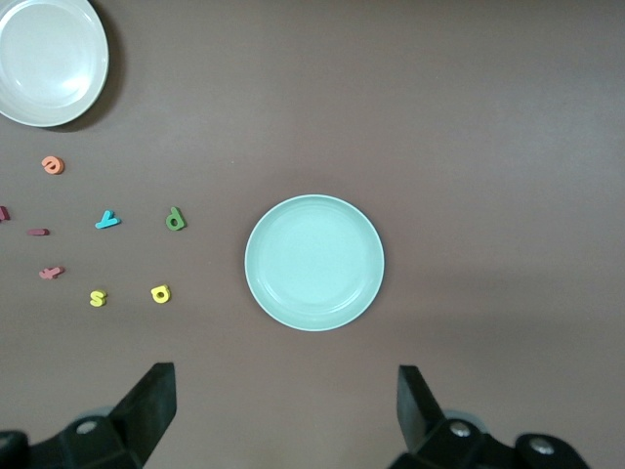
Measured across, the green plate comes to 7.7 in.
